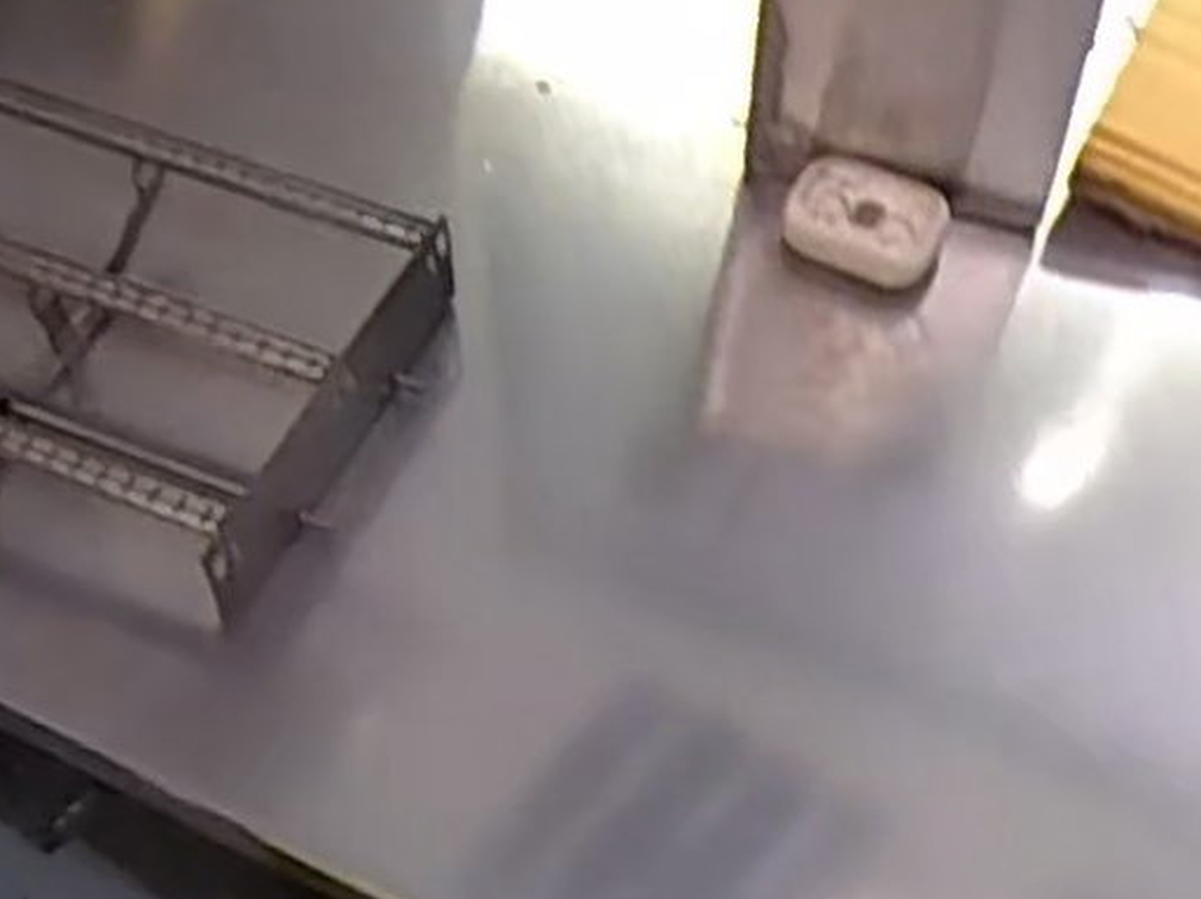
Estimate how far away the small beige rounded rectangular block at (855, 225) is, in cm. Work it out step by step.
Edges: (785, 196), (942, 250)
Physical size ~ 7.9 cm
Size in pixels = sqrt((942 - 785)**2 + (250 - 196)**2) = 166 px
Focal length ~ 1690 px
Depth = focal length * physical size / size in pixels = 1690 * 7.9 / 166 = 80.4 cm
